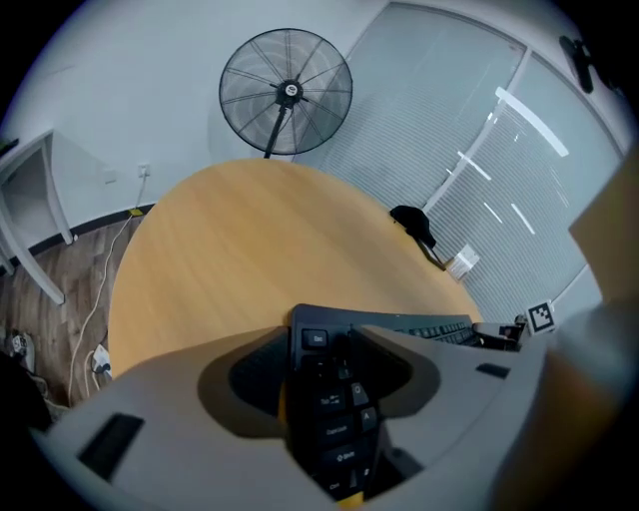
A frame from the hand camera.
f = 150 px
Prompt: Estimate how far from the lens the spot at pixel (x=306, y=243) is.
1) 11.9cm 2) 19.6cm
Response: 2

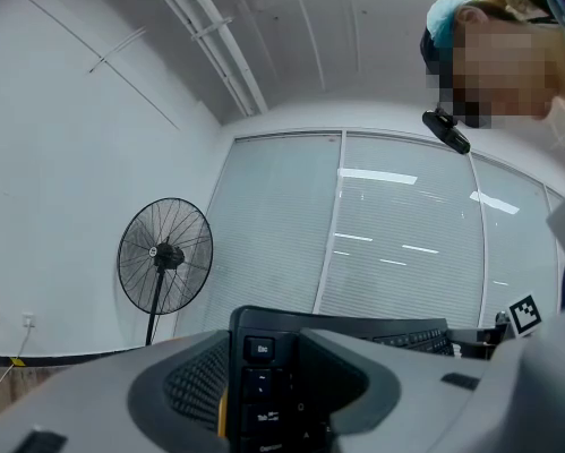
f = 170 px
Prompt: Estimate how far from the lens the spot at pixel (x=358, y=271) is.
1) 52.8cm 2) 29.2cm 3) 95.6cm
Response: 3

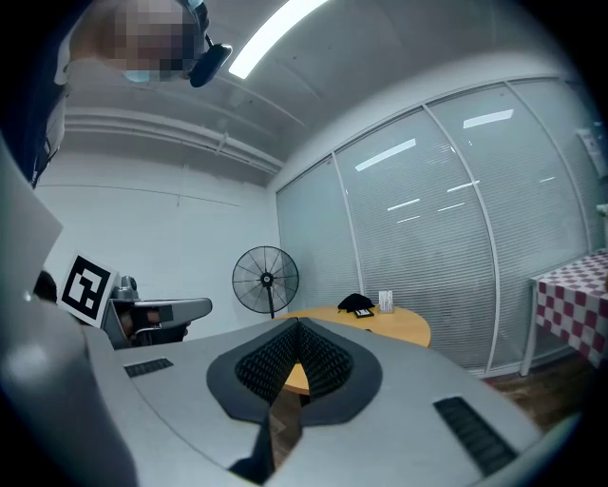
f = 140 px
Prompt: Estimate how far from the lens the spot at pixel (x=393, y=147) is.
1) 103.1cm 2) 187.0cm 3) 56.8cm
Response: 1

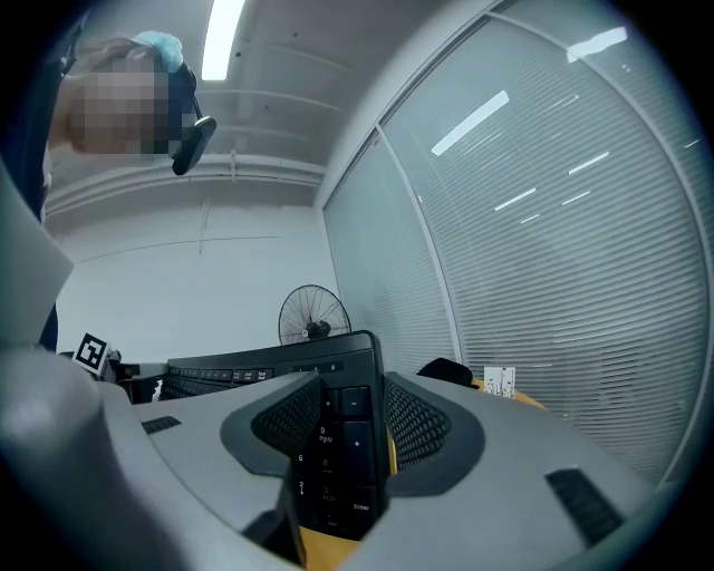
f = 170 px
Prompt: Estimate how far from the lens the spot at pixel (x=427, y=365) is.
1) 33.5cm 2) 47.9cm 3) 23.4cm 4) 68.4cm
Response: 4

